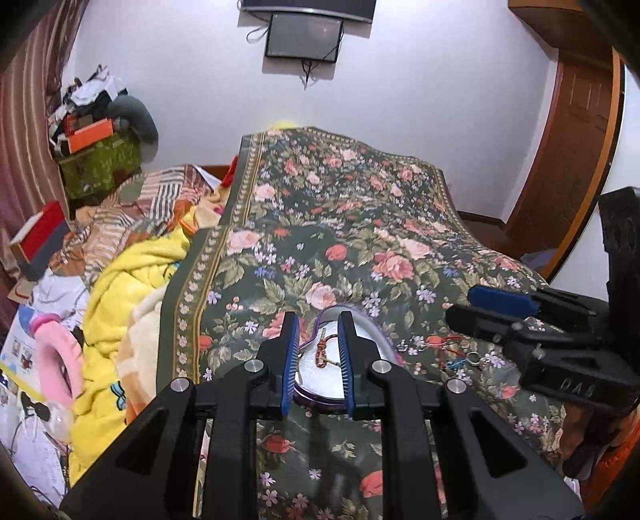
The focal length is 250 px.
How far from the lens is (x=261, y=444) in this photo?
6.02 inches

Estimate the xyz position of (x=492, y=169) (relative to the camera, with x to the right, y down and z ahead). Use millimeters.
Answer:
(1438, -745, 1593)

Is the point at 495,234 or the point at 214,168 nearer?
the point at 214,168

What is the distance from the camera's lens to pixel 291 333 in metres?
0.098

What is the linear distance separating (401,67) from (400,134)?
467mm

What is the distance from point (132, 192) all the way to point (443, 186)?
4.016 ft

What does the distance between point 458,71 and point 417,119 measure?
51.3 centimetres

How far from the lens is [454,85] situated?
1.165 metres

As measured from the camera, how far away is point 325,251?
12.67 inches

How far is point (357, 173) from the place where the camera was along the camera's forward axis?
27.94 inches

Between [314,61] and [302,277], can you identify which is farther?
[314,61]

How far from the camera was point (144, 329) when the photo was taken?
8.89 inches

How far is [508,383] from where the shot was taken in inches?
7.88

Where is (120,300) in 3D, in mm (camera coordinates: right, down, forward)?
(-293, 62, 266)

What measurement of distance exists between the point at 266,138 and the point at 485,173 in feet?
6.064

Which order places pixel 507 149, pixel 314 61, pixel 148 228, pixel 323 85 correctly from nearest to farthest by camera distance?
pixel 148 228
pixel 314 61
pixel 323 85
pixel 507 149

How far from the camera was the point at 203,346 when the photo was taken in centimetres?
21.5

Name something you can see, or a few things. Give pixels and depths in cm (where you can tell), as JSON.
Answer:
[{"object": "red cord", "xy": [443, 355]}, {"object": "small ring", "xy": [474, 358]}, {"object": "bracelet", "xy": [320, 354]}, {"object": "yellow blanket", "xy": [120, 288], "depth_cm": 27.9}]
